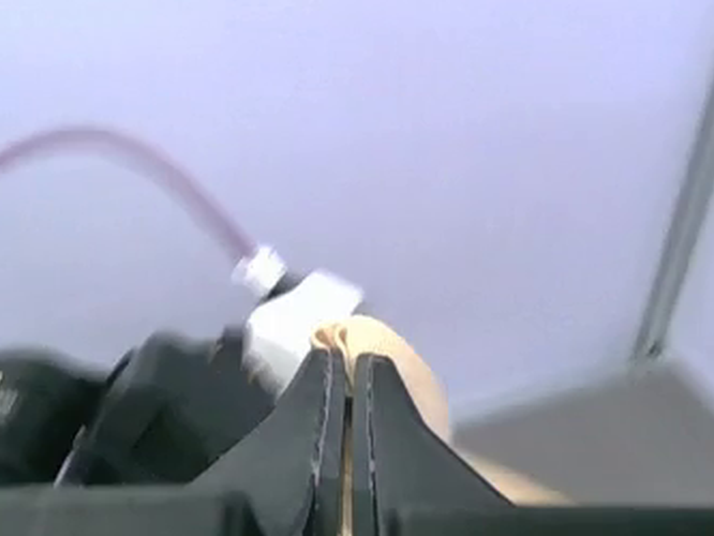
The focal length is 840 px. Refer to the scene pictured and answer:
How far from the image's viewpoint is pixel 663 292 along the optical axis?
3.451 ft

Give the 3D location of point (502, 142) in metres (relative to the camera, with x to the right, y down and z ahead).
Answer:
(0.147, -0.126, 0.846)

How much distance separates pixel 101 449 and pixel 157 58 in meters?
0.371

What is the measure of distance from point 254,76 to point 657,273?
603 millimetres

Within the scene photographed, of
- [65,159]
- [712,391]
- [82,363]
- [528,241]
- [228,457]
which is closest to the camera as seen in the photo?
[228,457]

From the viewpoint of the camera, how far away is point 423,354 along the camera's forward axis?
0.975 m

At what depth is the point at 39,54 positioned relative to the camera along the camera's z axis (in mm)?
625

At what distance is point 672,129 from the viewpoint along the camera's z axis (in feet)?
3.028

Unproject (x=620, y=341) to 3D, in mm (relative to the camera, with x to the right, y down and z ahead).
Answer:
(350, 98, 1107)

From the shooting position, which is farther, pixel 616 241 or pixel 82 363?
pixel 616 241

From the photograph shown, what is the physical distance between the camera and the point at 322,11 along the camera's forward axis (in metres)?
0.694

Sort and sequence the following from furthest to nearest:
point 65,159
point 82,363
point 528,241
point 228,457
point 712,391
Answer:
point 712,391 → point 528,241 → point 82,363 → point 65,159 → point 228,457

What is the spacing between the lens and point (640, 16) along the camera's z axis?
0.819 meters

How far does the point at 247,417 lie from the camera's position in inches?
15.67

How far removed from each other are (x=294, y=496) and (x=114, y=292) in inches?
28.26

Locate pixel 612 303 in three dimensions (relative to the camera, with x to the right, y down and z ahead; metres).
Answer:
(0.322, 0.045, 1.056)

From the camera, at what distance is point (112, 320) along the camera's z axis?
78.2cm

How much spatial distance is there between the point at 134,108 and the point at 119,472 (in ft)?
1.205

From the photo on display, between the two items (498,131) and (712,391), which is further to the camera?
(712,391)

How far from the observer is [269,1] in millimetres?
671

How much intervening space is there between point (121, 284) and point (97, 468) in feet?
1.281

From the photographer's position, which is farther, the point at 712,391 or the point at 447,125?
the point at 712,391

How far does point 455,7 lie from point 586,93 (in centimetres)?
19.0
